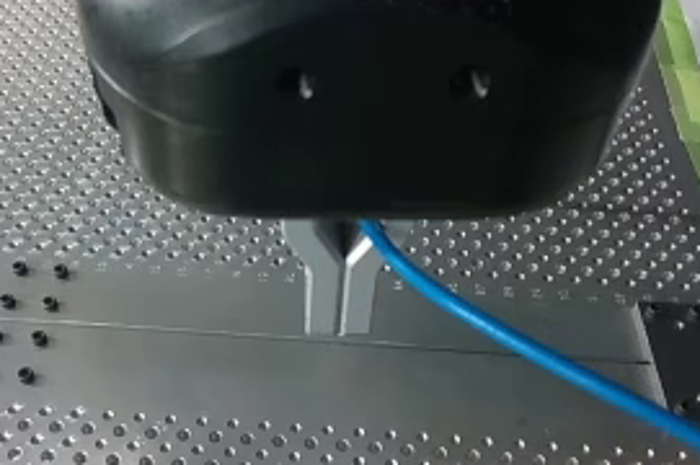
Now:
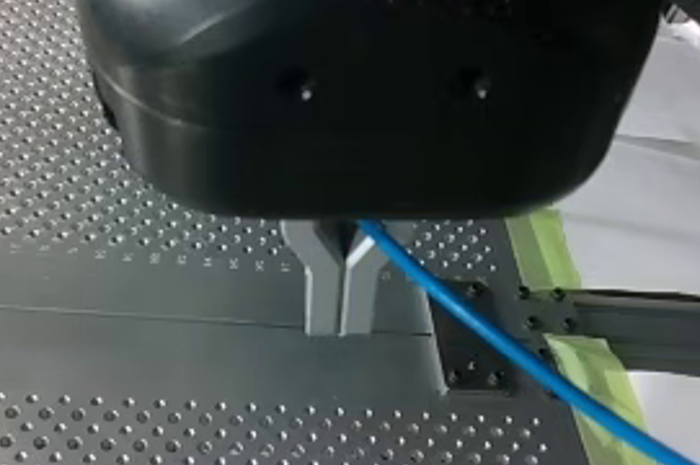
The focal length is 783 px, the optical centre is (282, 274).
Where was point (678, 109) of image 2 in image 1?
out of view
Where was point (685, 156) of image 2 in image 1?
out of view
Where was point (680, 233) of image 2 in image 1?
out of view
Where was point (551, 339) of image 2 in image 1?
out of view
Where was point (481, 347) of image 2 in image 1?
out of view
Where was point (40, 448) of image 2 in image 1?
out of view
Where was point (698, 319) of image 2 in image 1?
out of view
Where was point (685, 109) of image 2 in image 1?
out of view
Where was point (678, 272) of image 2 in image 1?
out of view
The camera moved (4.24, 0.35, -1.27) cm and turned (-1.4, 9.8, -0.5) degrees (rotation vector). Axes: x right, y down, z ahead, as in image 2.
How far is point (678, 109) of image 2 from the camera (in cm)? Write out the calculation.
Match in image 1: out of view, so can't triangulate
Estimated depth ≈ 83.6 cm
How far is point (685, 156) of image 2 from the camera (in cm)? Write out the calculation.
Match in image 1: out of view, so can't triangulate
Estimated depth ≈ 78.2 cm
